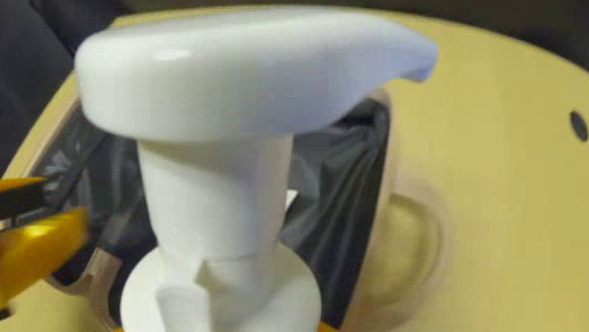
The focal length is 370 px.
In this picture, how far from the camera is the surface at column 236, row 324?
1) 23 cm
2) 4 cm
3) 13 cm
4) 7 cm
4

Is the camera more than 120 cm away from the surface at column 458, row 9?
1) No
2) Yes
1

From where this photo was taken, how far away is the white pump bottle at column 221, row 230?
1) 6 cm
2) 3 cm
1

I want the one farther from the camera, the surface at column 297, row 51 or the surface at column 504, row 113.
1) the surface at column 297, row 51
2) the surface at column 504, row 113
2

what depth is the surface at column 115, row 176 at
1) 5 cm
2) 21 cm
3) 10 cm
4) 43 cm
4

Find the distance between the surface at column 297, row 277 and the camera.
1) 9 cm
2) 13 cm
1

The surface at column 249, row 220 is how far from the camera?
1) 3 cm
2) 6 cm
2

